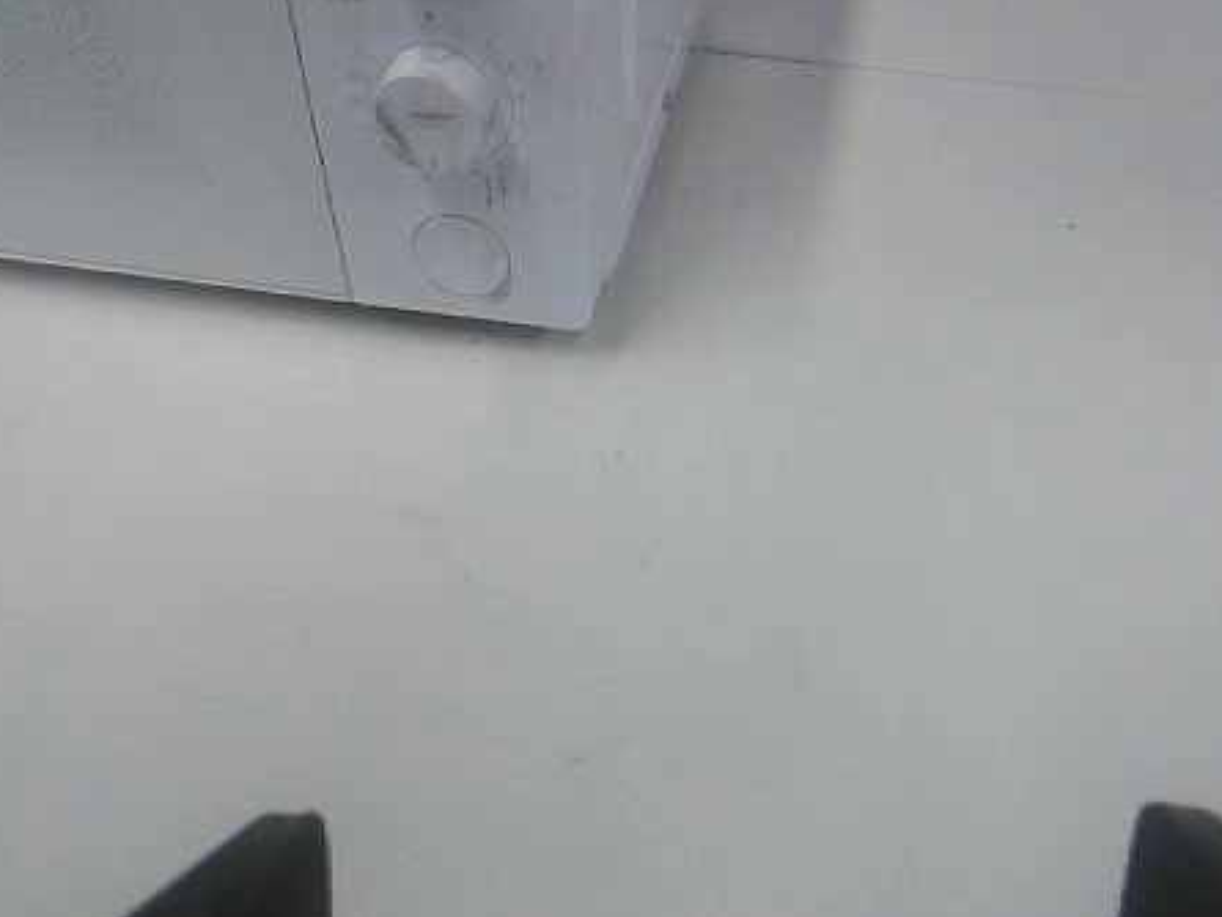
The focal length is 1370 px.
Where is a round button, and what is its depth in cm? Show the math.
Position in the image: (462, 253)
Edge pixels: (418, 255), (509, 255)
Span in pixels = 509 - 418 = 91 px
True span ≈ 3.4 cm
Distance from the camera = focal length · true span / span in pixels = 1370 · 3.4 / 91 = 51.2 cm
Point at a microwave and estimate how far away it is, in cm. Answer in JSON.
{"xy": [377, 124], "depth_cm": 44.6}
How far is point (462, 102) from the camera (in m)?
0.436
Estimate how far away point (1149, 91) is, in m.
0.681
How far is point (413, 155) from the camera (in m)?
0.452
